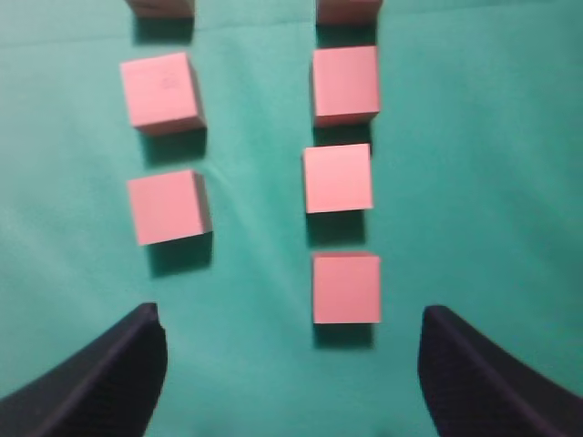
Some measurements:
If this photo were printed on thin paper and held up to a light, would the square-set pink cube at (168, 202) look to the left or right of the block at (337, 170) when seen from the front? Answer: left
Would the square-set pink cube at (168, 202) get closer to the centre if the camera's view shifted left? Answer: yes
